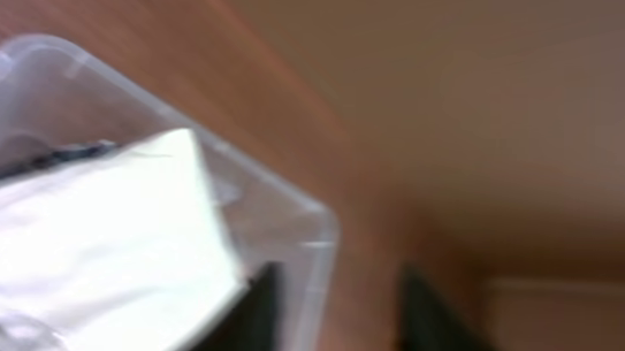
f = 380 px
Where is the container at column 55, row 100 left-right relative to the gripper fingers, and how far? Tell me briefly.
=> For the container at column 55, row 100: 19.9 cm left.
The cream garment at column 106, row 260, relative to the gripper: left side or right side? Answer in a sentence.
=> Pretty sure it's left.
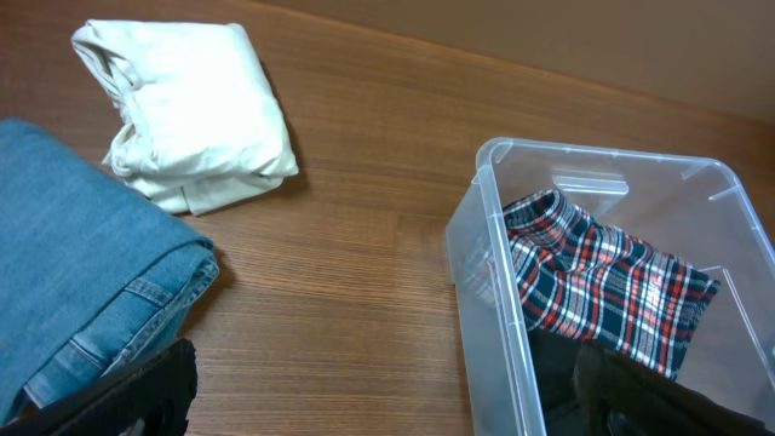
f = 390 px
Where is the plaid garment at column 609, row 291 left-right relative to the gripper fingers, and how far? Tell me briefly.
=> For the plaid garment at column 609, row 291: 21.3 cm right.
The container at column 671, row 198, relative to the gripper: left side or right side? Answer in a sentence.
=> Pretty sure it's right.
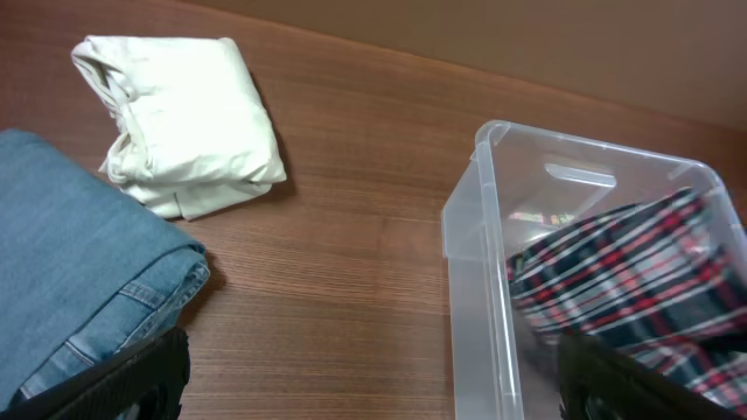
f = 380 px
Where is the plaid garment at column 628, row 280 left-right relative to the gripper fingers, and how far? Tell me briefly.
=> For the plaid garment at column 628, row 280: 19.4 cm right.
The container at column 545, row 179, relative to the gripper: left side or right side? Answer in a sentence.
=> Pretty sure it's right.
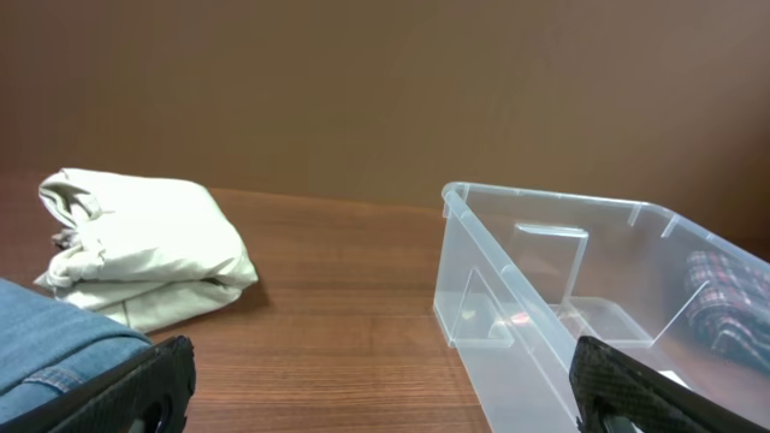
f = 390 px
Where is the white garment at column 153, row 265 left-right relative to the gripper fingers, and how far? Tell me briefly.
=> For the white garment at column 153, row 265: 18.9 cm left.
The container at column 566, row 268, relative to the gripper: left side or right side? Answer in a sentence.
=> Pretty sure it's right.
